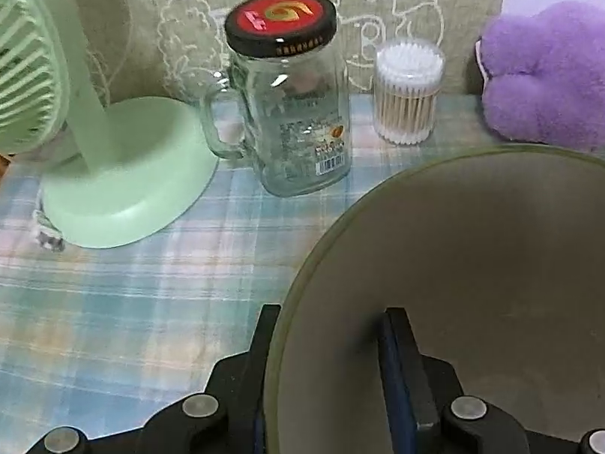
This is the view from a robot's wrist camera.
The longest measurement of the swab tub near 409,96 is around 4in.
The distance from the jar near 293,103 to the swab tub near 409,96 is 4in.
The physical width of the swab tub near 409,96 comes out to 2in.
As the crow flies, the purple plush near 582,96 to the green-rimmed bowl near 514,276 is 11in.
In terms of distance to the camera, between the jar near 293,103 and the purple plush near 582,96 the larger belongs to the purple plush.
